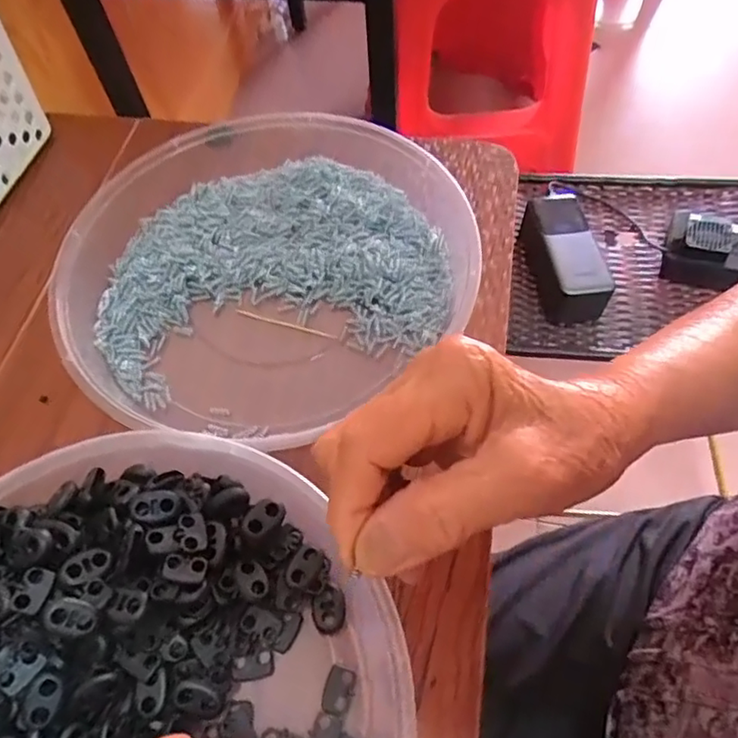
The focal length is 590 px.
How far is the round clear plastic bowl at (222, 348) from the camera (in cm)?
35.7
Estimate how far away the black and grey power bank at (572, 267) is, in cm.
61.7
